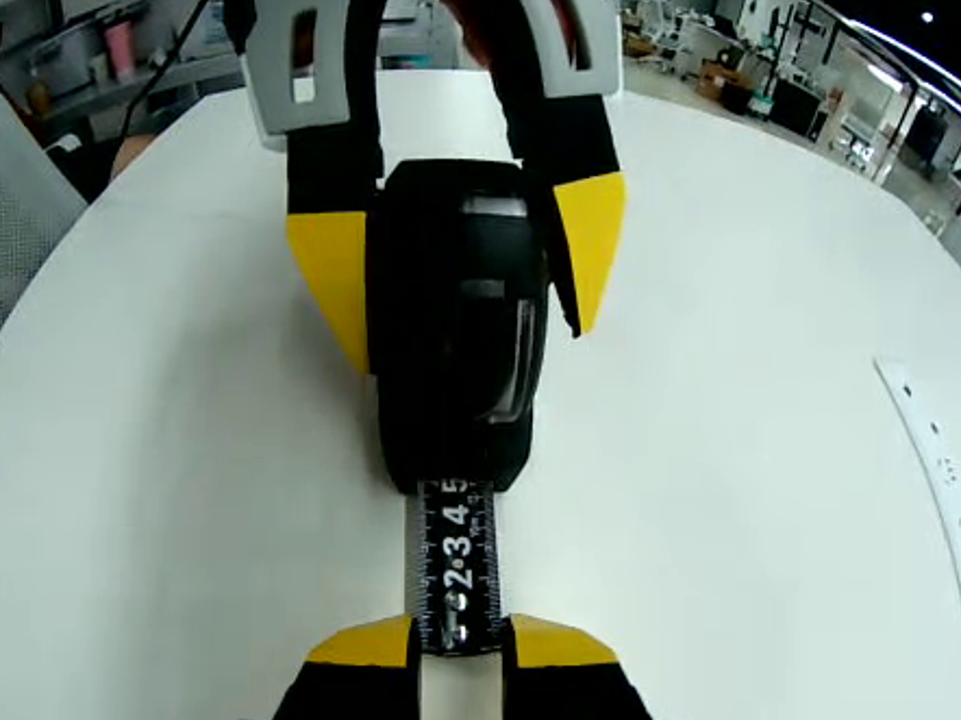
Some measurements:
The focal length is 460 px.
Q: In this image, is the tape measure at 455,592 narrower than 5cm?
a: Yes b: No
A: a: Yes
